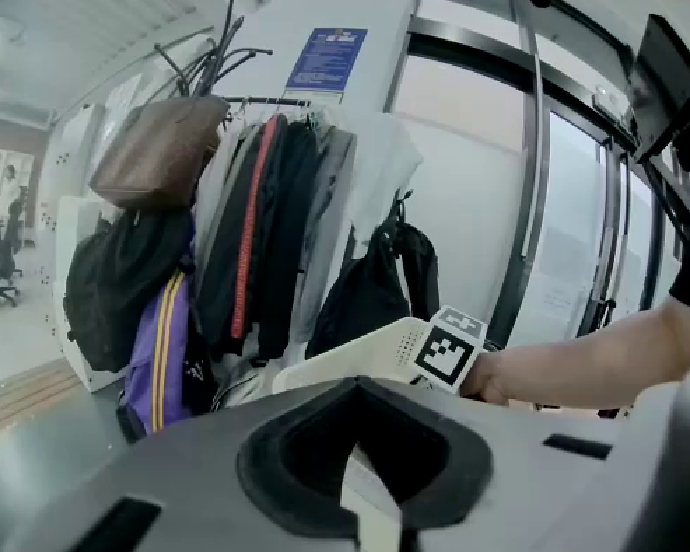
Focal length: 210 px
Distance from camera: which is greater, pixel [385, 301] or pixel [469, 273]? Reply in plain English.
=> Looks like pixel [469, 273].
Distance from camera: which is greater, pixel [272, 104] or pixel [322, 91]? Reply in plain English.
=> Looks like pixel [322, 91].
Distance from camera: which is greater, pixel [347, 217] or pixel [207, 287]? Reply in plain English.
=> Looks like pixel [347, 217].
how far between pixel [385, 301] and pixel [407, 100]
Reply in plain English.
=> Around 1302 mm.
please estimate depth for pixel [407, 100]
Reply in plain English.
=> Approximately 1044 mm.
Measure pixel [207, 287] to pixel [469, 273], straight line. Reply in plain English.
=> Estimated: 1197 mm.
Find the real distance, not the image one, between pixel [322, 91] and pixel [272, 104]. Reply in plain English.
=> Straight line: 262 mm.
